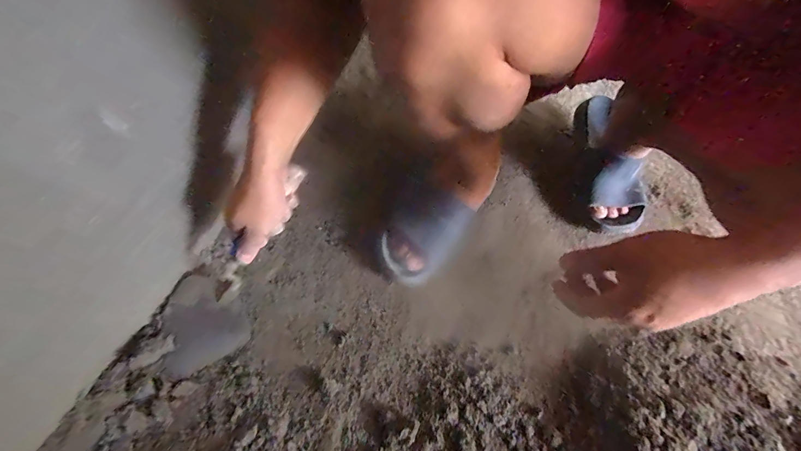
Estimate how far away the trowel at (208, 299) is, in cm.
47.7
